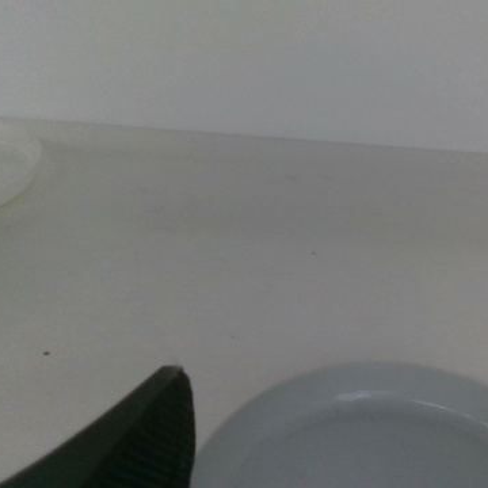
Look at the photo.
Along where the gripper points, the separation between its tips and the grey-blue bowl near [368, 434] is 14.9 centimeters.
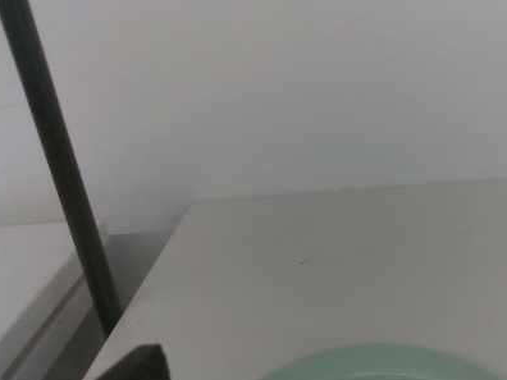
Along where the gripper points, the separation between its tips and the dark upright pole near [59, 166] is 29.6 centimeters.
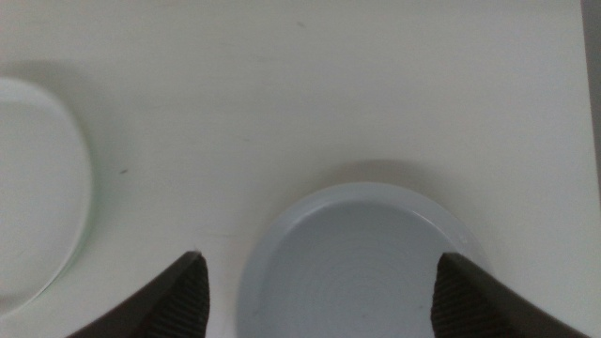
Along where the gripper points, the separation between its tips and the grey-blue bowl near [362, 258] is 17.3 centimeters.
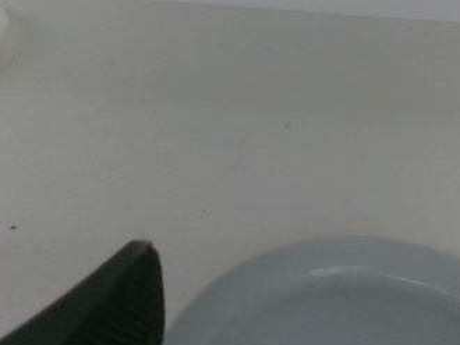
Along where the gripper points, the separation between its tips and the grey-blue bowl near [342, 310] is 15.0 centimeters.
